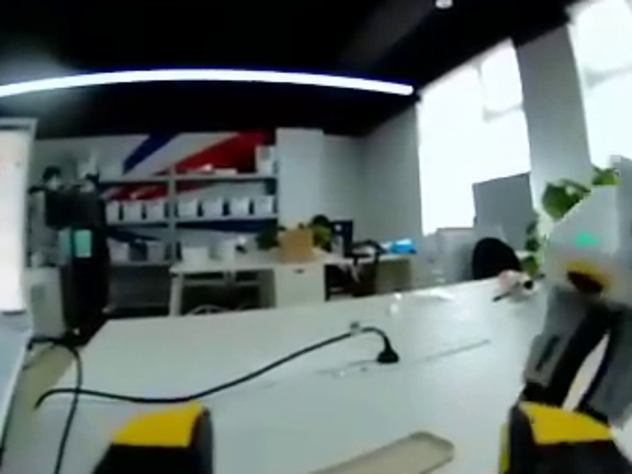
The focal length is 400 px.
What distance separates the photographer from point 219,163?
5.26 metres

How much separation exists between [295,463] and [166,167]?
17.369 feet

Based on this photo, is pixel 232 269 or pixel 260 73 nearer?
pixel 232 269

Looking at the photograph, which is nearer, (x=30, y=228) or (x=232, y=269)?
(x=232, y=269)

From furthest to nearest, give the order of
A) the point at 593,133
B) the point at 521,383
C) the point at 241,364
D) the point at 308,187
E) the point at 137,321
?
the point at 308,187, the point at 593,133, the point at 137,321, the point at 241,364, the point at 521,383

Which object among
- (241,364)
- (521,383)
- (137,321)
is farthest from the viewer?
(137,321)

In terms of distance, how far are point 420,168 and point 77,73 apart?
3.96 metres

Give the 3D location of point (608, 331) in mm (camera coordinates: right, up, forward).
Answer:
(175, -58, 182)

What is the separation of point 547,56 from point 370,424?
3266mm

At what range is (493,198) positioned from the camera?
10.059 feet

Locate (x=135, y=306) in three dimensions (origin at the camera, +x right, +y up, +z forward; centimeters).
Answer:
(-235.7, -88.1, 460.0)

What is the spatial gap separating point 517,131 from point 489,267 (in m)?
1.90

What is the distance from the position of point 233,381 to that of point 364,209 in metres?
5.42

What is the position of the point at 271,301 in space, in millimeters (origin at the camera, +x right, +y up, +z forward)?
(-377, -530, 3197)

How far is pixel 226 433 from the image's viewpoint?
1.236 ft

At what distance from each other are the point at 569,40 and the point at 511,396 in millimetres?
3093

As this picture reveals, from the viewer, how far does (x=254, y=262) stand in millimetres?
3128

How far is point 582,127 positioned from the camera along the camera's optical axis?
7.593 feet

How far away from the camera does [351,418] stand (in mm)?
407

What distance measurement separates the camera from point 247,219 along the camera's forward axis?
524.3 centimetres

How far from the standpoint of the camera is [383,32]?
3.29 m

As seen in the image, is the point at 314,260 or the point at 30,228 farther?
the point at 30,228

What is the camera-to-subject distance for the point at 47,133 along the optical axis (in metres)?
4.45
